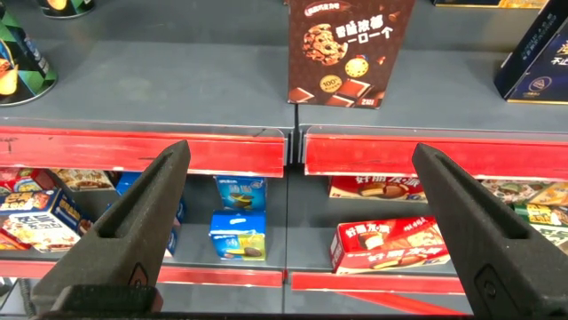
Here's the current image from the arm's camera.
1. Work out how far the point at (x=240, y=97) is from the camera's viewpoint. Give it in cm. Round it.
~30 cm.
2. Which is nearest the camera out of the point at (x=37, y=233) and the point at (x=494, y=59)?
The point at (x=494, y=59).
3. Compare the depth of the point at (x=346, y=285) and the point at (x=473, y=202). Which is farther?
The point at (x=346, y=285).
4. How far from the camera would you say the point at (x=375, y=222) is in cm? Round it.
~52 cm.
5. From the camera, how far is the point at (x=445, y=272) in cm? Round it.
~56 cm.
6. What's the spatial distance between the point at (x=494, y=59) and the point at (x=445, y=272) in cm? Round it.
~41 cm.
